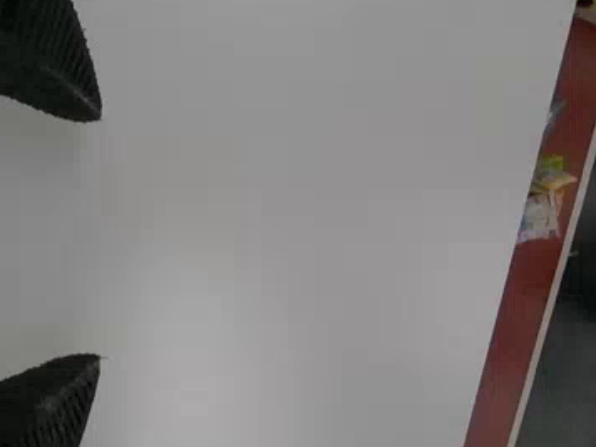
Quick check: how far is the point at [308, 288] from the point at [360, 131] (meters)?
roughly 0.091 meters
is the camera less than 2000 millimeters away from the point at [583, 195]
No
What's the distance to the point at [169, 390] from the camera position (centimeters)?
31.4 centimeters.
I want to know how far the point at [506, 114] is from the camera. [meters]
Estimated at 0.465 meters.
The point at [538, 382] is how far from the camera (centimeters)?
Roughly 329.4 centimeters.
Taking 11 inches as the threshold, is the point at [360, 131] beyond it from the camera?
Yes
